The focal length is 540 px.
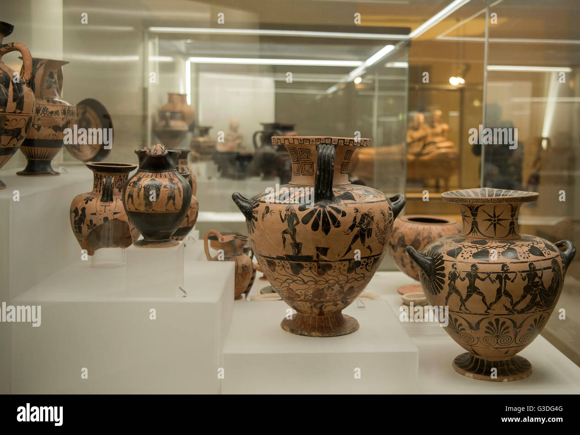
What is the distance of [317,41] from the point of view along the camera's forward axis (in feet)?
12.7

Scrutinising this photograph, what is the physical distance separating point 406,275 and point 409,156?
3.65ft

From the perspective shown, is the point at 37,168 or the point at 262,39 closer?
the point at 37,168

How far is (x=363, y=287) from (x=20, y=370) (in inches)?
50.1

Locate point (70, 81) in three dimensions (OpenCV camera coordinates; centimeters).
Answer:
(-144, -89, 356)

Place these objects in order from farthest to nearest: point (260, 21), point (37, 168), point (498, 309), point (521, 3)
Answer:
point (260, 21)
point (521, 3)
point (37, 168)
point (498, 309)

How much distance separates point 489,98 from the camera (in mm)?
3522

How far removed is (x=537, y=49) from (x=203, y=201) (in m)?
2.37

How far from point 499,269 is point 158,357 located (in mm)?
1227

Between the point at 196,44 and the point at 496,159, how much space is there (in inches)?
88.0

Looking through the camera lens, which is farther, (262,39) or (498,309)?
(262,39)

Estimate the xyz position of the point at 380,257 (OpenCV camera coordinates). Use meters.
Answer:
(0.33, 0.15, 2.00)

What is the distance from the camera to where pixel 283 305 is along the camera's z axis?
2500 millimetres

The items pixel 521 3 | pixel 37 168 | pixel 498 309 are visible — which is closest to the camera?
pixel 498 309

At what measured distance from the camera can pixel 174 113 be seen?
3.96 meters

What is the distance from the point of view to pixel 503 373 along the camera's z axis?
6.68 feet

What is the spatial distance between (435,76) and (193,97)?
72.4 inches

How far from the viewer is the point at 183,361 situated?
1939mm

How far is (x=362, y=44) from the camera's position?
3.90m

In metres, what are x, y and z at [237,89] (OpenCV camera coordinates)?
(-0.39, -0.94, 3.98)

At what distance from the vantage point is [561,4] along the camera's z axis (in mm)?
2782

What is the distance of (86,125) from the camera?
3415 mm

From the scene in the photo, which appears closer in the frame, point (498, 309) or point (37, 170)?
point (498, 309)
